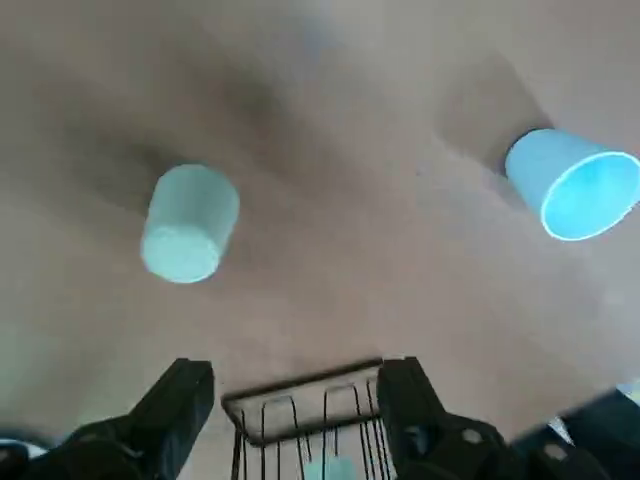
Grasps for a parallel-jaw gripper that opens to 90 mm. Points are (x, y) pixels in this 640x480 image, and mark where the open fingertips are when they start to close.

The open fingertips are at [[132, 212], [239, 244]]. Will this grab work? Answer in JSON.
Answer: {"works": true}

